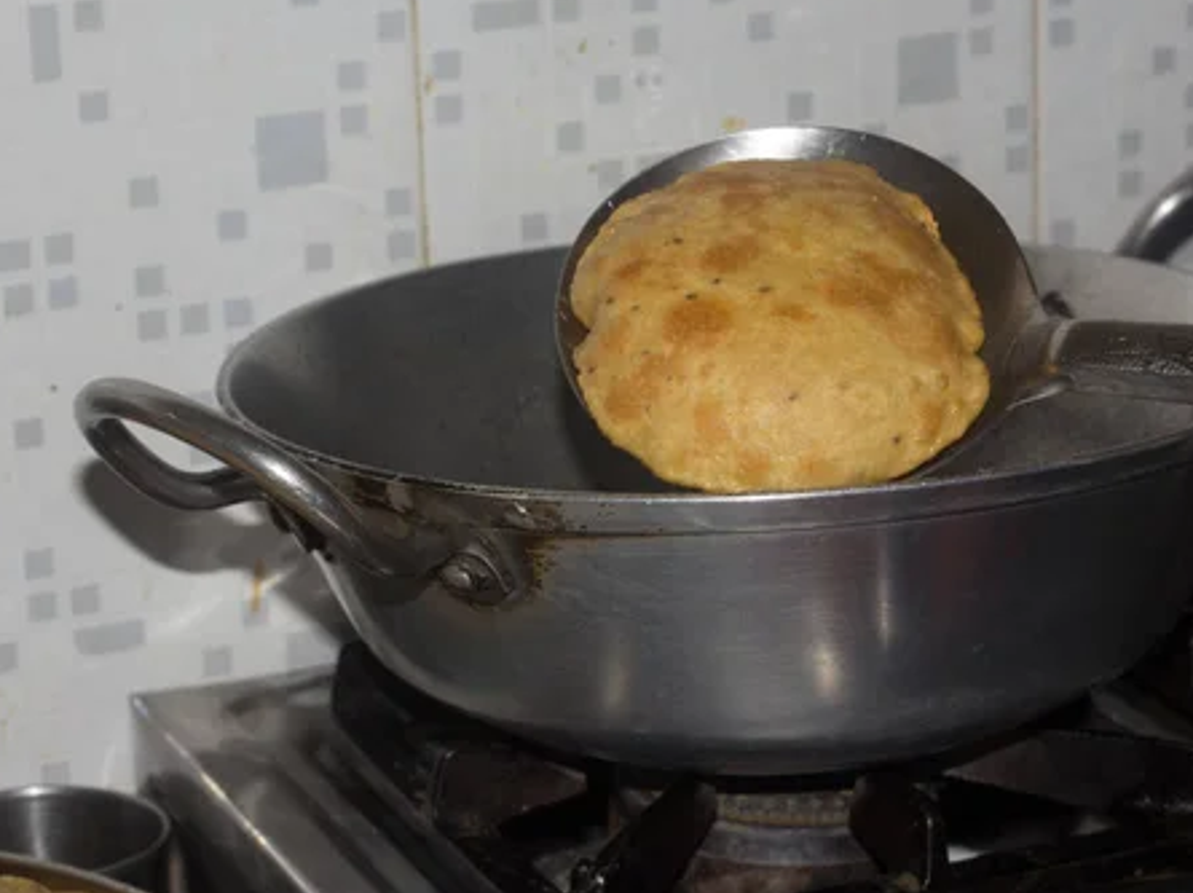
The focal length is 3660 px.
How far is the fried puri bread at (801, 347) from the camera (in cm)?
90.1
